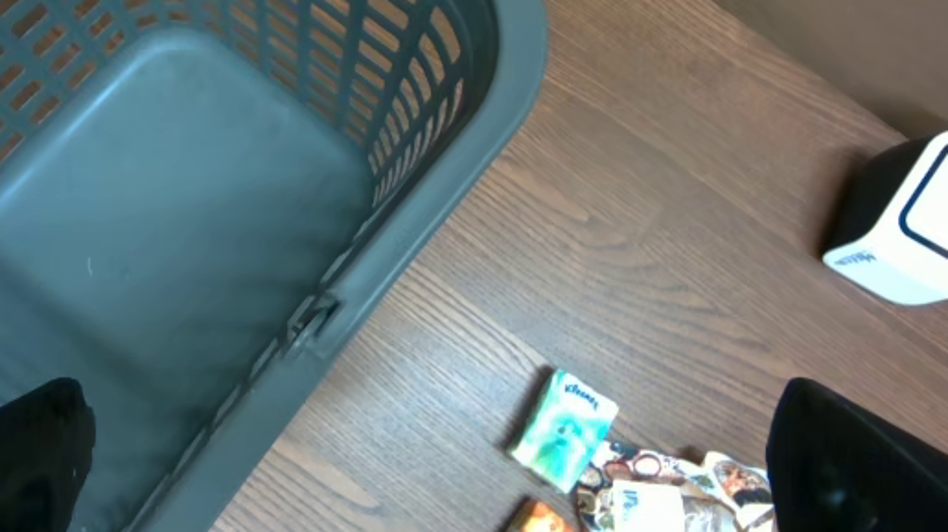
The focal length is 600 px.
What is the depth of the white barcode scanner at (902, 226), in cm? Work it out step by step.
Physical size ~ 13.4 cm
Endpoints: (902, 144), (902, 304)
Size in pixels = 304 - 144 = 160 px
Distance from the camera = focal length * physical size / size in pixels = 600 * 13.4 / 160 = 50.2 cm
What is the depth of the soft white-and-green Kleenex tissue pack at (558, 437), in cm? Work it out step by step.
Physical size ~ 7.4 cm
Endpoints: (537, 472), (590, 388)
Size in pixels = sqrt((590 - 537)**2 + (472 - 388)**2) = 99 px
Distance from the camera = focal length * physical size / size in pixels = 600 * 7.4 / 99 = 44.8 cm
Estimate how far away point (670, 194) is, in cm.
52.1
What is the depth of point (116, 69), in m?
0.46
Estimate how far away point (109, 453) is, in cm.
40.5
